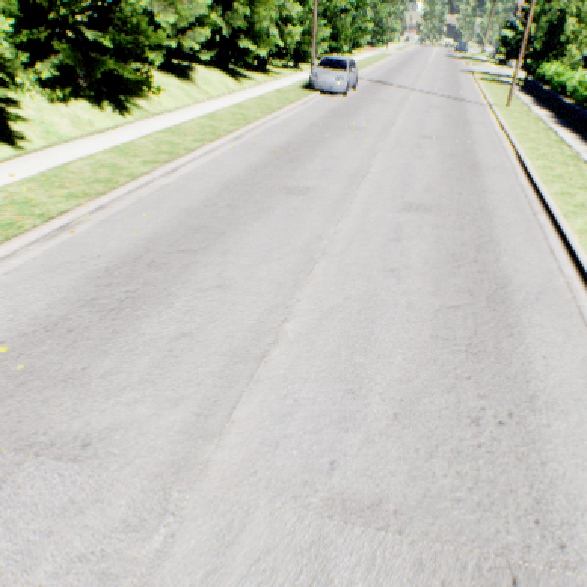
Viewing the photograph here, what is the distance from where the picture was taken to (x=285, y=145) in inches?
583

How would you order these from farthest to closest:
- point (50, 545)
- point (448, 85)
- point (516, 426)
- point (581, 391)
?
point (448, 85)
point (581, 391)
point (516, 426)
point (50, 545)

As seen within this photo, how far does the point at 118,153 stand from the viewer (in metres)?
12.6

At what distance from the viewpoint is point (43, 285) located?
6901 mm

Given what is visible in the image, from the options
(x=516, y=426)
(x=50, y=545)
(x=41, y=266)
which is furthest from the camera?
(x=41, y=266)

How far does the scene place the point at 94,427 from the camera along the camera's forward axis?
4598 mm

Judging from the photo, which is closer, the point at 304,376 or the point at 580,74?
the point at 304,376

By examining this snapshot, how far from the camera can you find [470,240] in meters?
8.88

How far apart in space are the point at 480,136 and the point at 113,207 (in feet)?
46.4

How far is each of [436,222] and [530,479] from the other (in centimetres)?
642

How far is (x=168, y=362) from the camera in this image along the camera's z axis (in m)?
5.45

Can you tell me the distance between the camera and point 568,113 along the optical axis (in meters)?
22.4

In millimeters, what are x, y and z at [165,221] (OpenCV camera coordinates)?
(-2269, -1297, 9112)

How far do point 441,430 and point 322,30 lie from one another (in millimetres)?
40022

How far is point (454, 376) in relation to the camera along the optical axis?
5.32m

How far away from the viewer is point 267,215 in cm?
957

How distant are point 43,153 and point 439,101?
20.5m

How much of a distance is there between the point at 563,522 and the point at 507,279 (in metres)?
4.54

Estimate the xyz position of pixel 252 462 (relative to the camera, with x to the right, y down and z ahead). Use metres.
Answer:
(-0.34, 1.48, 4.24)

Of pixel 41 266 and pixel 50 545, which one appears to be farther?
pixel 41 266

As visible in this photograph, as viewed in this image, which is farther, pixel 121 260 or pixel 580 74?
pixel 580 74

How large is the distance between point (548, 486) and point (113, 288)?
5749mm

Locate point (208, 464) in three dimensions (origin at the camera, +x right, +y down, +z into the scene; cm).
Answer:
(-71, 148, 423)
